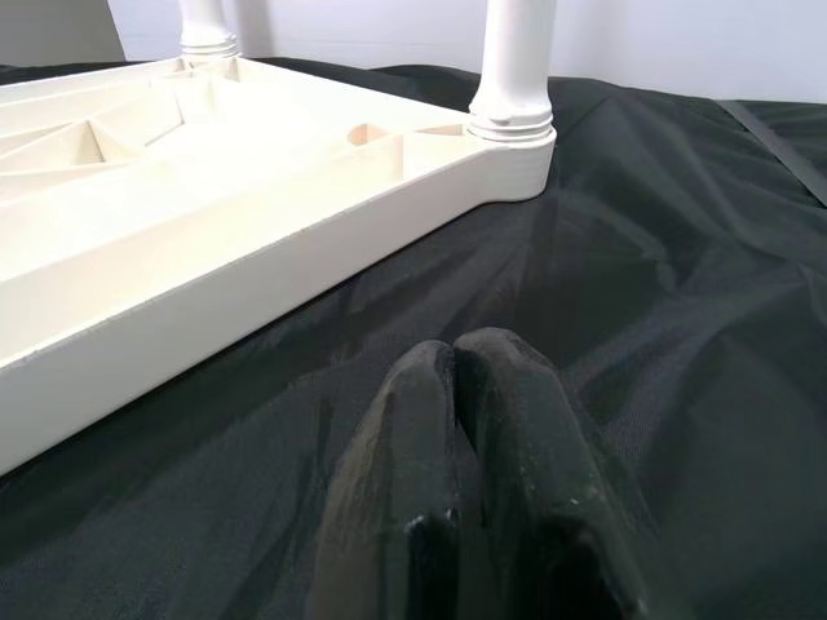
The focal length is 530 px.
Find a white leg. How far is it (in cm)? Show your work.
Position in the image: (208, 39)
Opposite edges: (182, 30), (227, 29)
Apparent size = sqrt((227 - 182)^2 + (30 - 29)^2) = 45 px
Actual size ≈ 3.5 cm
Depth = focal length * actual size / apparent size = 530 * 3.5 / 45 = 41.2 cm
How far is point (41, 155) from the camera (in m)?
0.293
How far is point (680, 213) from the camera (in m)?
0.248
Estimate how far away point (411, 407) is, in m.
0.069
